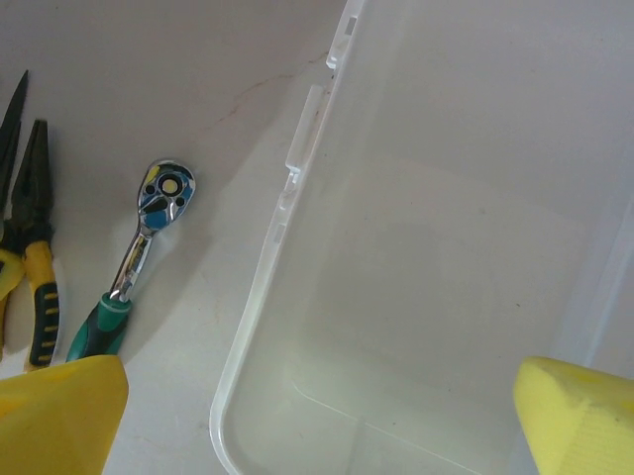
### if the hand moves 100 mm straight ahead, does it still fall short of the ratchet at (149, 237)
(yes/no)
yes

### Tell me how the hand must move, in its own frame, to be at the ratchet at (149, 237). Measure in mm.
Move the gripper 98 mm to the left, 29 mm down and 130 mm forward.

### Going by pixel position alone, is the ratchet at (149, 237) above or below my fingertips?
The ratchet at (149, 237) appears above the fingertips in the camera image.

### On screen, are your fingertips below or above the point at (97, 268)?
The fingertips appear below the point at (97, 268) in the picture.

